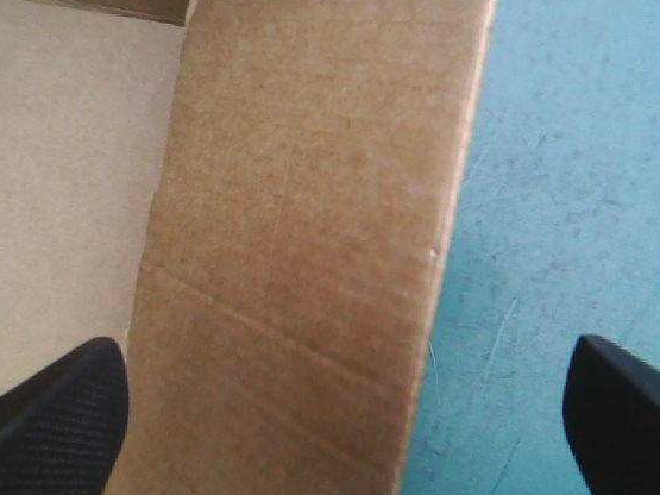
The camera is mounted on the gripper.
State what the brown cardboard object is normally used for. Packing, storing or shipping things
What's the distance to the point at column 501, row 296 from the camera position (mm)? about 225 mm
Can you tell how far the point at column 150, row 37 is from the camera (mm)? about 227 mm
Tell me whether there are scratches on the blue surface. Yes, the blue surface has some scratches on it.
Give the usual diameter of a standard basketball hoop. About 45 cm (18 inches)
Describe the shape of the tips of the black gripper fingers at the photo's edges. Rounded
